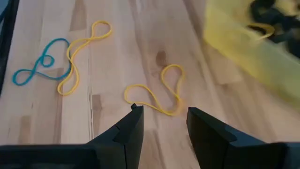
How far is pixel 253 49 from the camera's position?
188mm

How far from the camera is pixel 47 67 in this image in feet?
0.799

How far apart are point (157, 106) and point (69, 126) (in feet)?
0.407

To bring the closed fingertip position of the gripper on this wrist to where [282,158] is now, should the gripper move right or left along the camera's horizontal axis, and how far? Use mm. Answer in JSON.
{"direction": "right", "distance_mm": 21}

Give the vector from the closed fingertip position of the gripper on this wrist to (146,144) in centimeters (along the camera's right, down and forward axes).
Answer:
(-1.9, 5.7, 8.7)

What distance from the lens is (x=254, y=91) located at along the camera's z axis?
0.217 m

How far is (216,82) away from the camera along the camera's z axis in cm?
22.4

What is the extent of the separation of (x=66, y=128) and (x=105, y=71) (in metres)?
0.096

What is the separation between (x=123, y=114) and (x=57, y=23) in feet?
0.703

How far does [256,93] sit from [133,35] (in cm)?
20.9

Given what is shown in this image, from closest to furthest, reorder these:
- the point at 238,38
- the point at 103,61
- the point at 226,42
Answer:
the point at 238,38 < the point at 226,42 < the point at 103,61

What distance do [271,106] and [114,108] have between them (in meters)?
0.218

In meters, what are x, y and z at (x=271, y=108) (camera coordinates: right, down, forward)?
(0.162, 0.033, 0.207)

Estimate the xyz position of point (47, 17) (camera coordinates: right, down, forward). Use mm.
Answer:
(-197, -126, 284)

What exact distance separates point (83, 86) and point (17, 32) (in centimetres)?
17.2

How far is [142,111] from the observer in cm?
9.7

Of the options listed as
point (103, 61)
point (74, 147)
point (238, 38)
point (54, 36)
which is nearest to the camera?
point (74, 147)

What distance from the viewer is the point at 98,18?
27.9 cm

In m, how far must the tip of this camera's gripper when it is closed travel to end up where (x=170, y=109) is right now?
0.105

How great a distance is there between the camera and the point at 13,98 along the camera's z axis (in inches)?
8.88

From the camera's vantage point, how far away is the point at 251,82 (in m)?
0.222

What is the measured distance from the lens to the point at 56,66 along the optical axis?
0.801 feet

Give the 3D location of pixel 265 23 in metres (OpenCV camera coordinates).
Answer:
(0.171, -0.093, 0.230)

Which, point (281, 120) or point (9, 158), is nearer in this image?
point (9, 158)

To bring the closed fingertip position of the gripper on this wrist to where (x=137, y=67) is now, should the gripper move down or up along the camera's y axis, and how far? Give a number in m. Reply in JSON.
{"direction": "up", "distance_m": 0.045}

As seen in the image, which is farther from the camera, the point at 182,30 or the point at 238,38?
the point at 182,30

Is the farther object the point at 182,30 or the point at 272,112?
the point at 182,30
